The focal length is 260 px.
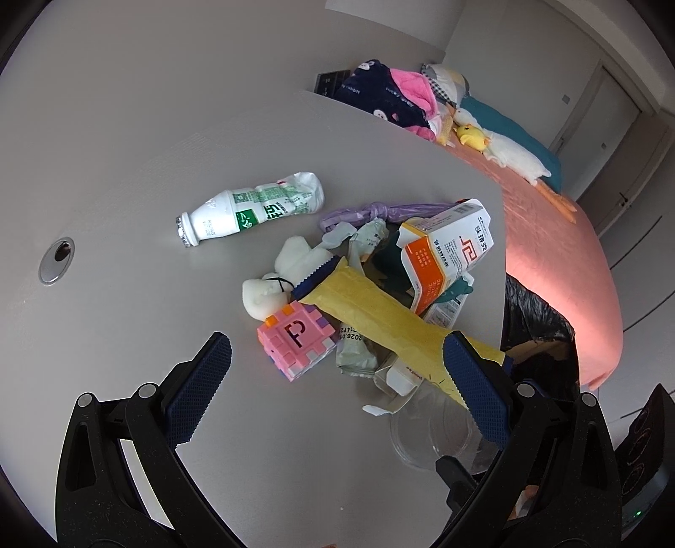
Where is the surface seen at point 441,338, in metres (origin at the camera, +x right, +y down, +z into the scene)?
(0.060, 0.041, 0.141)

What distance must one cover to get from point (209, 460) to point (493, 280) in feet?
1.153

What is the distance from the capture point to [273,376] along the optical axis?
0.177 meters

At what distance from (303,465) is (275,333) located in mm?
100

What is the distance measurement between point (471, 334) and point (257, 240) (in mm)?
235

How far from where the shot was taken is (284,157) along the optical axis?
1.077 feet

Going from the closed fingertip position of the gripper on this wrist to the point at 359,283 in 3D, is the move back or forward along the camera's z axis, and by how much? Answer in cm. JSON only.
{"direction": "forward", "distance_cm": 3.2}

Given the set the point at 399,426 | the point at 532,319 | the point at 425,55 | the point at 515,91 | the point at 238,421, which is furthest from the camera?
the point at 515,91

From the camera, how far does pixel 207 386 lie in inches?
3.22

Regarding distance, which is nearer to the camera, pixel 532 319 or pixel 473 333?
pixel 473 333

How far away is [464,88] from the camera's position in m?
1.501

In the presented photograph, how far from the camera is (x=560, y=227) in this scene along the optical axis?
44.73 inches

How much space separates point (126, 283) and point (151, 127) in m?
0.216

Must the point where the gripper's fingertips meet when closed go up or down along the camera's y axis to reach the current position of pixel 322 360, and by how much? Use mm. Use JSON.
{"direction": "down", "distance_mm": 36}

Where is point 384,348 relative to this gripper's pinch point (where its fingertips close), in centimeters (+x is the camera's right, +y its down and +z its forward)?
(3.3, 2.3, 4.9)

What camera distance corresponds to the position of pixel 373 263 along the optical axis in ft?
0.789

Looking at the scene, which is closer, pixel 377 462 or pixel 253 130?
pixel 377 462

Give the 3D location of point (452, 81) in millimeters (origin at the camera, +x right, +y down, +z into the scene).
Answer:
(824, -1366, 1405)

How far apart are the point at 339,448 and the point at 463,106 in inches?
80.89

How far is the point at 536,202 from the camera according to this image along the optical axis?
3.927 ft

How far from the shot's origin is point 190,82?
248mm

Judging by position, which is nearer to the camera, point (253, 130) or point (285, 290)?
point (285, 290)

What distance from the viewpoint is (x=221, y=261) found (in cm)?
21.9

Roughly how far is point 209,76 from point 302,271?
334 millimetres

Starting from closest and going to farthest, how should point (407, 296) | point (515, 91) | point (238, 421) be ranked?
point (238, 421)
point (407, 296)
point (515, 91)

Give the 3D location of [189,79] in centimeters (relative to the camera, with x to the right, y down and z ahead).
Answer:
(-20.5, -26.0, 24.2)

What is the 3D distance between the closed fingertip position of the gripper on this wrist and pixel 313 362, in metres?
0.041
